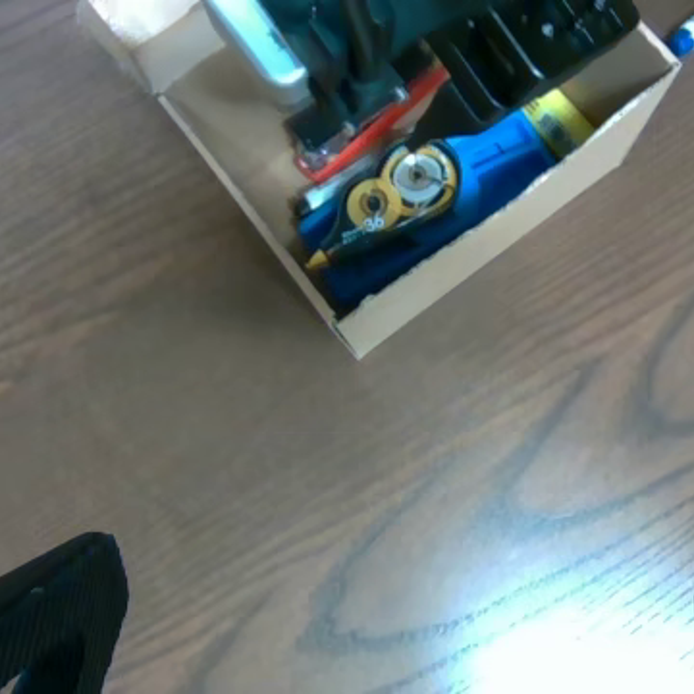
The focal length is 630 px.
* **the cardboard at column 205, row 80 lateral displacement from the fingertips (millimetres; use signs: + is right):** -94
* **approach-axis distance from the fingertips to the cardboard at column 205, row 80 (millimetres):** 249
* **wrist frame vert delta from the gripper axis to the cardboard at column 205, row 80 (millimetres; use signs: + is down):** -57
